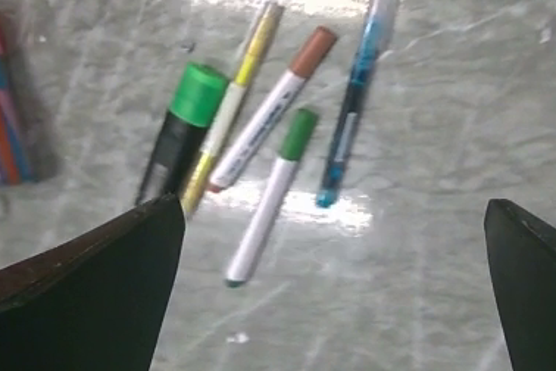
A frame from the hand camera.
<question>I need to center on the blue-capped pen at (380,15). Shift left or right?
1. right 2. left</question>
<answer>1. right</answer>
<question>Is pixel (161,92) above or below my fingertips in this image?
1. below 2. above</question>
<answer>2. above</answer>
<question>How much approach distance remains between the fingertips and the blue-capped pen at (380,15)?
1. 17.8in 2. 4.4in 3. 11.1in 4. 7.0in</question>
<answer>4. 7.0in</answer>
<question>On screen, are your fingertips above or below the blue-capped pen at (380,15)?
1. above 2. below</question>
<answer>2. below</answer>
